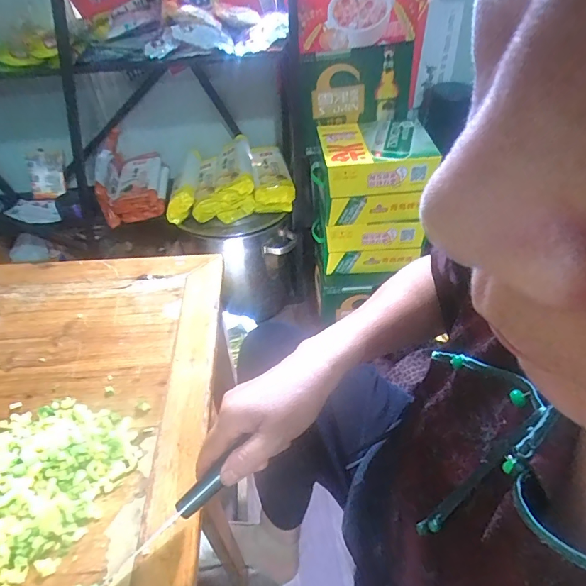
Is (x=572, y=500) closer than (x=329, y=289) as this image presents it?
Yes

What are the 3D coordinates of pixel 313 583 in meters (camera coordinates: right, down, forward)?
(0.045, 0.631, 0.919)

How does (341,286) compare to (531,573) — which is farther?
(341,286)

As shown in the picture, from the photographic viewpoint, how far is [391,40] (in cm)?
104.9

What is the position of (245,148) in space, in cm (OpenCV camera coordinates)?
(-15.0, -45.2, 132.5)

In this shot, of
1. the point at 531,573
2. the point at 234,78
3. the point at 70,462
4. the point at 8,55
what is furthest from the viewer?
the point at 234,78

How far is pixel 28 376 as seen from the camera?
52.8 centimetres

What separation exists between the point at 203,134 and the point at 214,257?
0.862 metres

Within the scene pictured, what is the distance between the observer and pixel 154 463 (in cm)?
44.8

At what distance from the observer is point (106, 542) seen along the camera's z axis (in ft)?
1.298

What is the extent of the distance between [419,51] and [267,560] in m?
1.398

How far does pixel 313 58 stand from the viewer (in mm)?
1055

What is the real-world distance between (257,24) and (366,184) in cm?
50.2

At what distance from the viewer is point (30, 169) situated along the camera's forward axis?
4.134 ft

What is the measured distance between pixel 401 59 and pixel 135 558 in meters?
1.190

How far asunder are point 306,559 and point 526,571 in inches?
35.51

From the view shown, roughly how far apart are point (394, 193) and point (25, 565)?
0.981 metres

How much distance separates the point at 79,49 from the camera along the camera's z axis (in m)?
0.939

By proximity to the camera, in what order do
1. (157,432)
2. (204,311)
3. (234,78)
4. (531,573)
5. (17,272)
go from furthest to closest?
(234,78), (17,272), (204,311), (157,432), (531,573)

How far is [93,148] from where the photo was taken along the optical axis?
1.315 metres

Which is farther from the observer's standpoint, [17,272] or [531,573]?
[17,272]

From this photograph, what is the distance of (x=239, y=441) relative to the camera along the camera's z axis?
34.6cm

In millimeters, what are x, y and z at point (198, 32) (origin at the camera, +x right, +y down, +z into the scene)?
(-224, -622, 1010)
